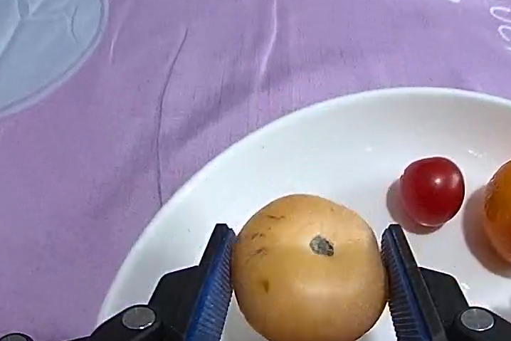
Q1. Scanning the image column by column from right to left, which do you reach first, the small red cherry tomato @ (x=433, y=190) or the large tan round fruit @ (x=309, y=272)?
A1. the small red cherry tomato

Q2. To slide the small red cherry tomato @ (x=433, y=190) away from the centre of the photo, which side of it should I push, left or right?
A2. left

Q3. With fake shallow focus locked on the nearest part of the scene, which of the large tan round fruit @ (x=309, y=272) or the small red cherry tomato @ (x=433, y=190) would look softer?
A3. the small red cherry tomato

